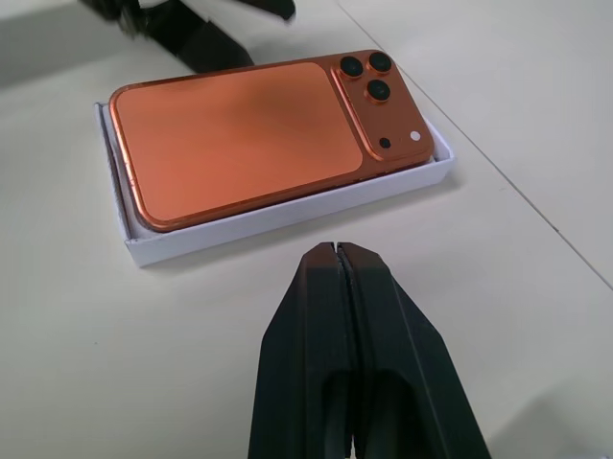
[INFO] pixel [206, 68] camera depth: 223 millimetres
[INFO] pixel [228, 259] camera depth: 189 millimetres
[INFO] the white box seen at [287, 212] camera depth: 192 millimetres
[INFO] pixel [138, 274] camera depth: 179 millimetres
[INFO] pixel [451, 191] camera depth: 235 millimetres
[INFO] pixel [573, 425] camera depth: 168 millimetres
